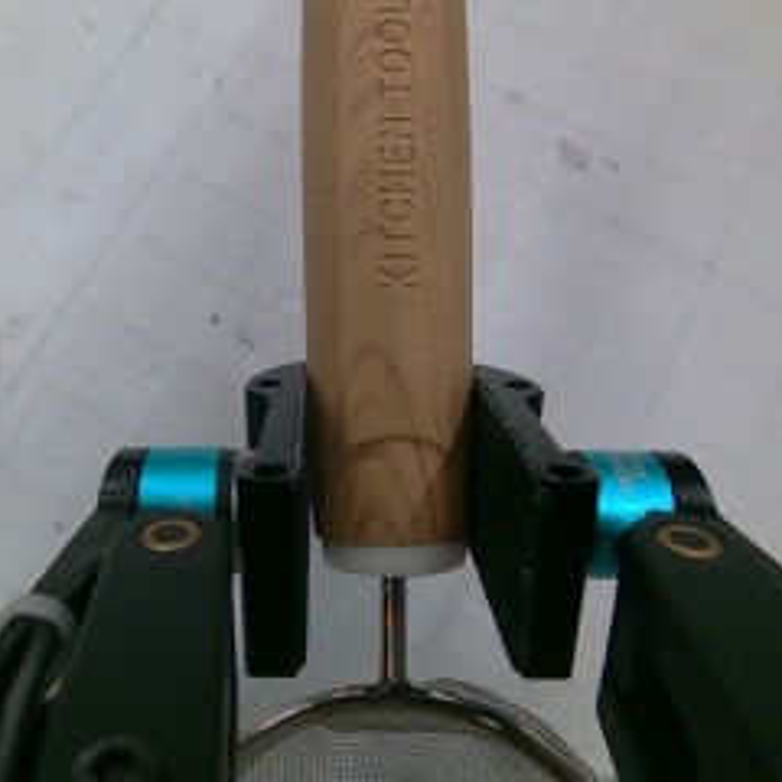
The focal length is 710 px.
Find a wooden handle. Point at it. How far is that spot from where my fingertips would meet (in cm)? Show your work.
Where the fingertips would meet: pixel (380, 437), depth ≈ 11.4 cm
Wooden handle: pixel (389, 171), depth ≈ 9.1 cm
Forward = object depth − fingertip depth = 9.1 − 11.4 = -2.3 cm
Right of the fingertips ≈ -0.1 cm
Down from the fingertips ≈ -3.6 cm
Straight-line distance = √(forward² + right² + down²) = √((-2.3)² + (-0.1)² + (-3.6)²) = 4.3 cm
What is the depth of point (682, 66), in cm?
18.0
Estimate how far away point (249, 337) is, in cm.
15.8
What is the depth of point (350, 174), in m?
0.091
